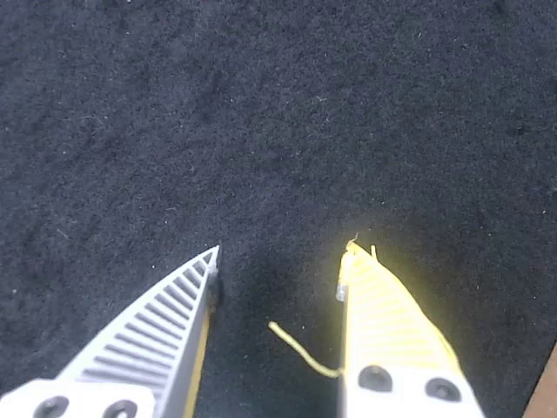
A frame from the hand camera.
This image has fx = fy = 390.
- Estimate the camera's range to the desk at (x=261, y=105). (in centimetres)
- 16.6 cm
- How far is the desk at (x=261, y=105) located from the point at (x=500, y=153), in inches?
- 4.2 in
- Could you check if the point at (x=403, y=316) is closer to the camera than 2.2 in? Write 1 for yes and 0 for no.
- 0
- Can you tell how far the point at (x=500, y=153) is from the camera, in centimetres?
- 17.4 cm
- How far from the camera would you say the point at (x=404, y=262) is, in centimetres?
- 15.9 cm
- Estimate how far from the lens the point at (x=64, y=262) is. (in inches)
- 5.7 in
